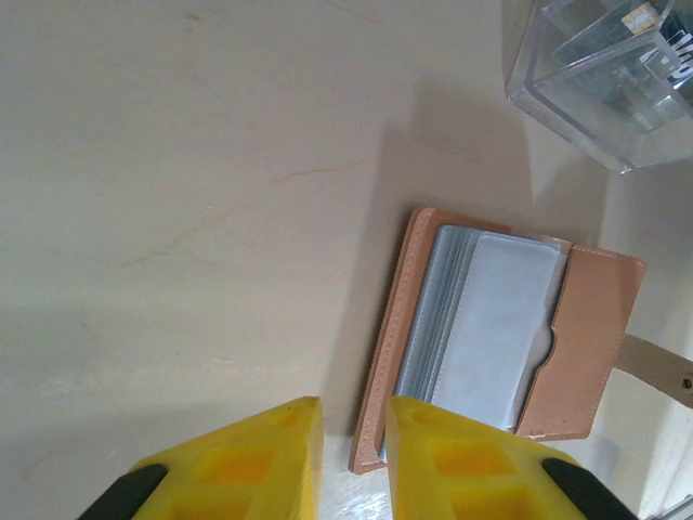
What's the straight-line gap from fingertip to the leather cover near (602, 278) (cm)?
17.5

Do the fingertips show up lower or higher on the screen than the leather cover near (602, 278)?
lower

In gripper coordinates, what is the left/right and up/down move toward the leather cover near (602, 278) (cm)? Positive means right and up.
(12.5, -2.8)

